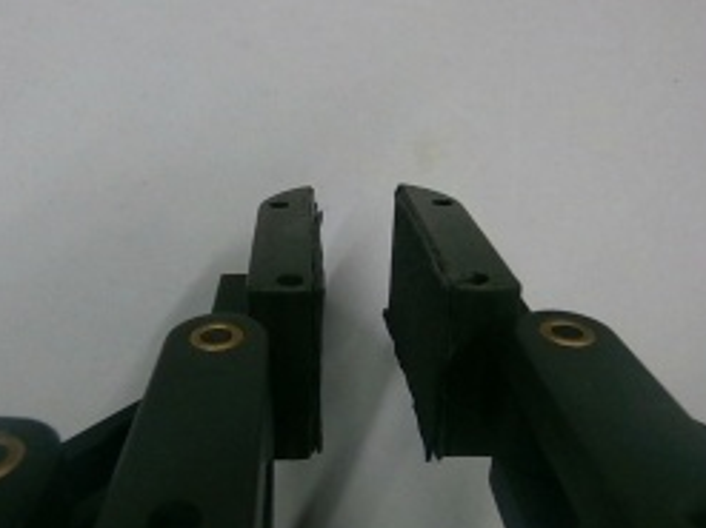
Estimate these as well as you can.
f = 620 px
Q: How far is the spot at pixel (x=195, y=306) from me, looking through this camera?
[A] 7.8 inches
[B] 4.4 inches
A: B
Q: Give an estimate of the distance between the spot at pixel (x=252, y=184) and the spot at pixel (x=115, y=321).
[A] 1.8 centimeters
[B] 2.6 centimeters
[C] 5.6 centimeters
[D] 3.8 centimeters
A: D
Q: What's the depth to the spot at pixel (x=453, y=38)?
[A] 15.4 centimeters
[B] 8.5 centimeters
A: A
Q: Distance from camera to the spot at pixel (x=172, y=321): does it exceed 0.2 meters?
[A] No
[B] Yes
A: A
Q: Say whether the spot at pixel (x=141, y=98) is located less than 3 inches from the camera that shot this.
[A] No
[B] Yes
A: A
